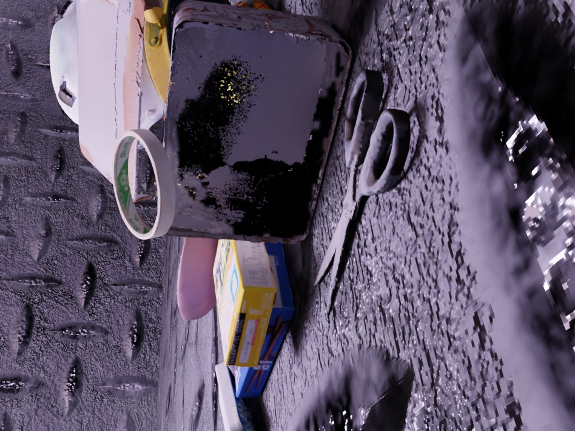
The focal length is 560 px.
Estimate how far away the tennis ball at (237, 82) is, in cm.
67.3
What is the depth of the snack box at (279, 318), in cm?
56.0
